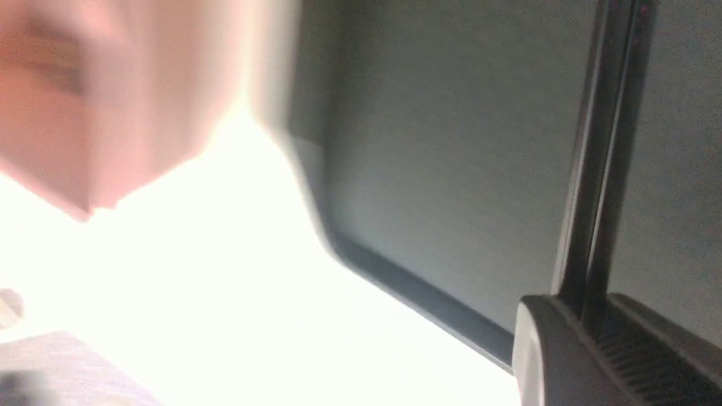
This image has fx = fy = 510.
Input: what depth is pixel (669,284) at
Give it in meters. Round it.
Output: The camera is 0.24 meters from pixel (669,284).
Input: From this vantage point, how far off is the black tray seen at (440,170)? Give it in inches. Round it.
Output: 12 inches or so.
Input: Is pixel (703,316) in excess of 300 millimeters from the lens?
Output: No
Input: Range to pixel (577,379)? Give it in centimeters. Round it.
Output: Maybe 9 centimeters.
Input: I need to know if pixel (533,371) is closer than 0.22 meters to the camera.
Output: Yes
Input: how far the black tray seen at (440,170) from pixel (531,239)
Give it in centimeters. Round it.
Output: Close to 6 centimeters.
